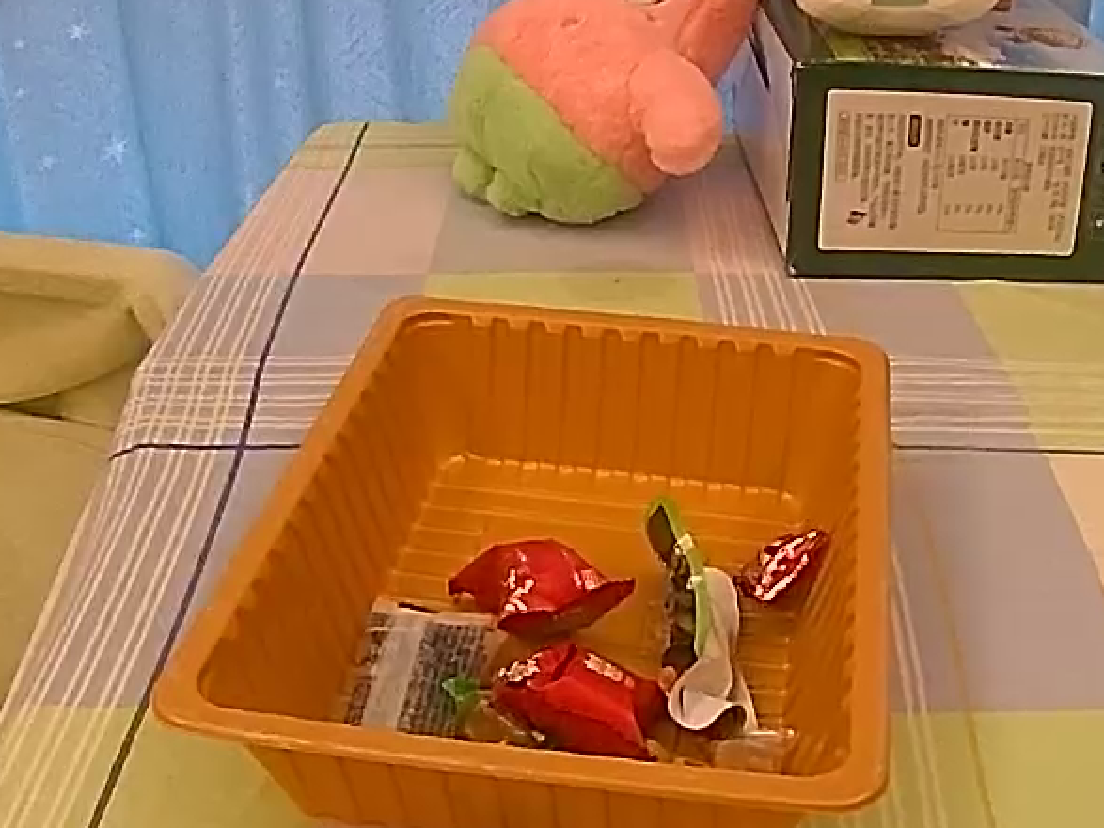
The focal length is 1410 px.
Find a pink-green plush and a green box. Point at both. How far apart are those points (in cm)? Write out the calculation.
Pink-green plush: at (589, 91), depth ≈ 76.5 cm
Green box: at (986, 151), depth ≈ 72.8 cm
Gap in the image plane ≈ 22.2 cm
Depth gap = 76.5 - 72.8 = 3.7 cm
Distance = √(gap in the image plane² + depth gap²) = √(22.2² + 3.7²) = 22.5 cm
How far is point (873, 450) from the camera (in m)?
0.513
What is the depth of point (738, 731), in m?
0.459
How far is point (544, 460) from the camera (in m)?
0.612
